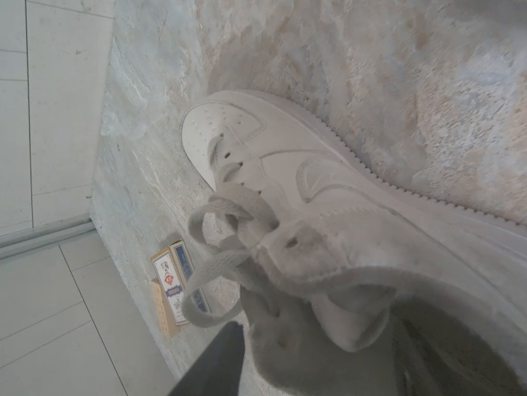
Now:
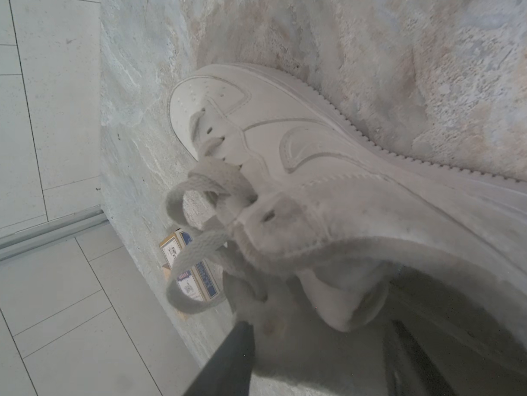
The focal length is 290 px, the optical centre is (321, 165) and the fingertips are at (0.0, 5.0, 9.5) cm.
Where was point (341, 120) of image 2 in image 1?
[346, 152]
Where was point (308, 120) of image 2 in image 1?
[320, 152]
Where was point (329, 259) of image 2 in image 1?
[347, 285]
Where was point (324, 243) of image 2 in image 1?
[343, 270]
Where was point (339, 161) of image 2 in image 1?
[351, 194]
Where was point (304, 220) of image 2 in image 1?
[325, 248]
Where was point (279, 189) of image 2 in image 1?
[299, 217]
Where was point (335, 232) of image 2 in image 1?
[352, 261]
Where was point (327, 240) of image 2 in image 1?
[346, 268]
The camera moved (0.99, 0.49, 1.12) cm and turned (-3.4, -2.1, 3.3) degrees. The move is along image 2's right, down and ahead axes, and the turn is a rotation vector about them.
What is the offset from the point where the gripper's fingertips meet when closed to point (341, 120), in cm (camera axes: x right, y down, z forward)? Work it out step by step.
In image 1: (346, 152)
Lens distortion: small
Without the rotation = (346, 152) rotated by (3.4, 2.1, -3.3) degrees = (356, 133)
Parallax in x = 356 - 341 = 15 px
Pixels from centre = 356 - 321 = 35 px
Depth = (focal length × move right - pixels from centre × move ahead) / parallax = (290 × 0.99 - 35 × 1.12) / 15 = (287.1 - 39.2) / 15 = 247.9 / 15 = 16.5 cm
Right of the camera ≈ 1.1 cm
Down from the camera ≈ -2.4 cm
Offset = (right, down, depth) - fingertips = (1.1, -2.4, 16.5) - (0.0, 5.0, 9.5) = (1.1, -7.4, 7.0) cm
Between the fingers? no
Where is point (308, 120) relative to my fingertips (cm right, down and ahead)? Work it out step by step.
In image 1: (320, 152)
Lens distortion: small
Without the rotation = (320, 152) rotated by (3.4, 2.1, -3.3) degrees = (329, 134)
Parallax in x = 329 - 308 = 21 px
Pixels from centre = 329 - 321 = 8 px
Depth = (focal length × move right - pixels from centre × move ahead) / parallax = (290 × 0.99 - 8 × 1.12) / 21 = (287.1 - 8.96) / 21 = 278.14 / 21 = 13.2 cm
Right of the camera = (x - centre x) × depth / focal length = (308 - 321) × 13.2 / 290 = -0.6 cm
Down from the camera = (y - centre y) × depth / focal length = (120 - 165) × 13.2 / 290 = -2.0 cm
Offset = (right, down, depth) - fingertips = (-0.6, -2.0, 13.2) - (0.0, 5.0, 9.5) = (-0.6, -7.0, 3.7) cm
Between the fingers? no
